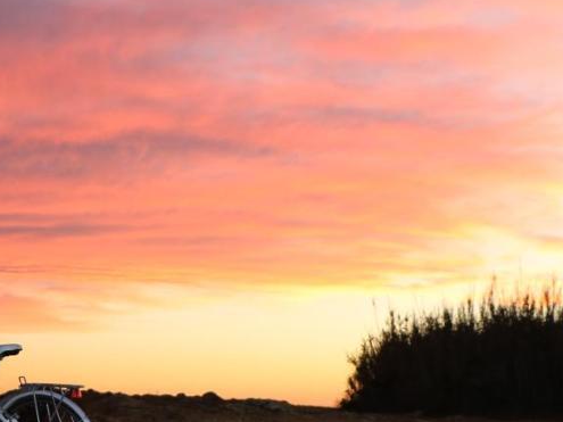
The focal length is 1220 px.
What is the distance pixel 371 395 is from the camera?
22482 mm

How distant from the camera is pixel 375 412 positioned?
21731 mm

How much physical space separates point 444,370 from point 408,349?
97 cm

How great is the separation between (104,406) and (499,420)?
6.56m

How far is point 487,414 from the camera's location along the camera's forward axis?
20.8 meters

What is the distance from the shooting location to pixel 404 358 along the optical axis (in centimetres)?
2207

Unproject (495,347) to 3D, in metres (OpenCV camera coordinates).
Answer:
(3.72, 2.38, 21.42)

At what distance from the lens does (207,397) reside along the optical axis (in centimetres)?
1807

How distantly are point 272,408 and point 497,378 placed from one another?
5.15 m

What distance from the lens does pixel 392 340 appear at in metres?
22.6

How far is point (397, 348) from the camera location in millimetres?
22305

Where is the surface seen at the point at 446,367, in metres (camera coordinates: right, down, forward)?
(2.87, 2.75, 21.44)

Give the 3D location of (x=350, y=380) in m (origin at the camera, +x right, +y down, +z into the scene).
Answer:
(1.31, 3.22, 23.18)

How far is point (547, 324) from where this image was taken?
854 inches

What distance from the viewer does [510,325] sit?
21.7 meters
